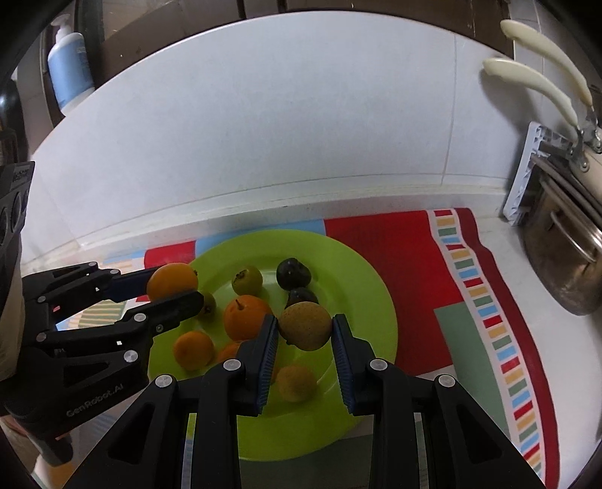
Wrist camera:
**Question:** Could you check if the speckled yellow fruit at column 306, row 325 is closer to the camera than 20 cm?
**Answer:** yes

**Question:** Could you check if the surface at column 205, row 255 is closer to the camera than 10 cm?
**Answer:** no

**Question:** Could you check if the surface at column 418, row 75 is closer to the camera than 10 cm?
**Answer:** no

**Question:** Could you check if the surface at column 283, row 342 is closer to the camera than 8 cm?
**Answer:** no

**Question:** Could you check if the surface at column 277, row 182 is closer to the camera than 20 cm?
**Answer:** no

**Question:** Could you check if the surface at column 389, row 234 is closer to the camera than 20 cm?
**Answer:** no

